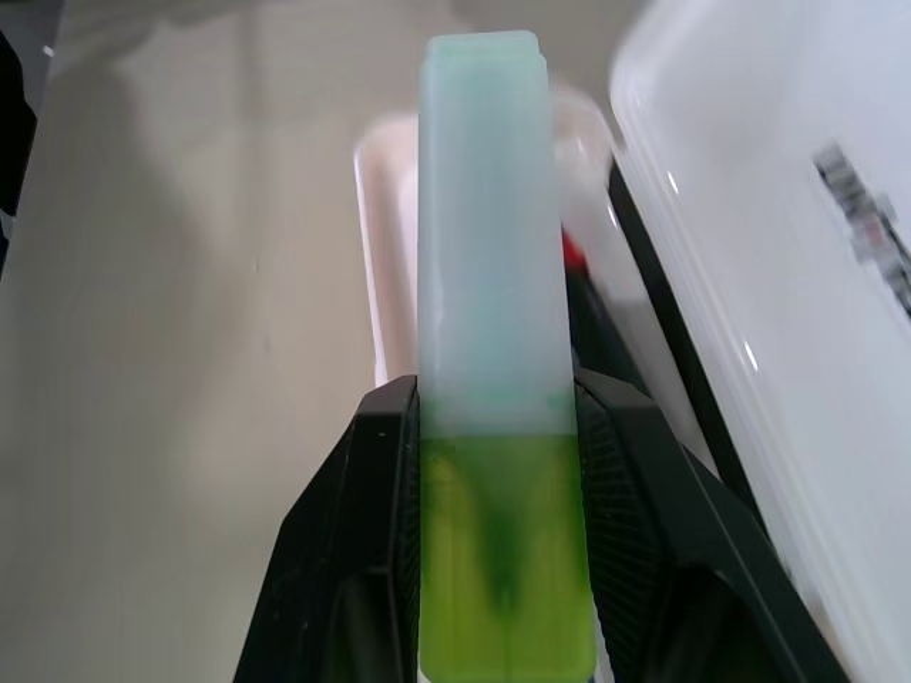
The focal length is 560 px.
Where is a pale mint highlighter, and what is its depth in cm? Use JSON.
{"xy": [504, 568], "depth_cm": 8.1}
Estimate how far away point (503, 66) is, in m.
0.108
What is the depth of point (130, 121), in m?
0.240
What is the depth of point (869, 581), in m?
0.126
